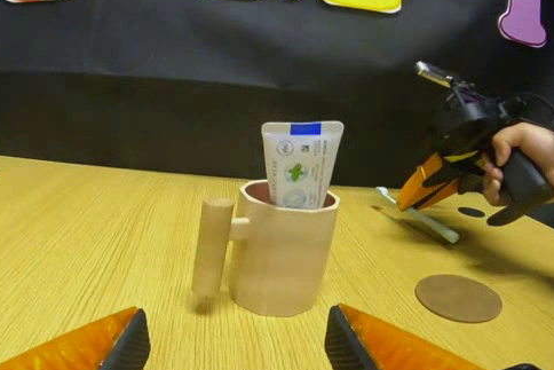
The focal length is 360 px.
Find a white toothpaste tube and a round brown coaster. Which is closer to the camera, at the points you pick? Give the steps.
White toothpaste tube: pixel (301, 160), depth ≈ 20.8 cm
Round brown coaster: pixel (458, 299), depth ≈ 26.4 cm
Comparison: 20.8 < 26.4
Answer: white toothpaste tube
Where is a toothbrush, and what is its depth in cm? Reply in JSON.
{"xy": [429, 222], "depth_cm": 42.7}
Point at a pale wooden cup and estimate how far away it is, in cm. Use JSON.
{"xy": [283, 254], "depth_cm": 22.7}
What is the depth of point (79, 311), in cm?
20.4
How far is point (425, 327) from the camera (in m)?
0.226
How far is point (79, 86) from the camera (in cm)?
50.8
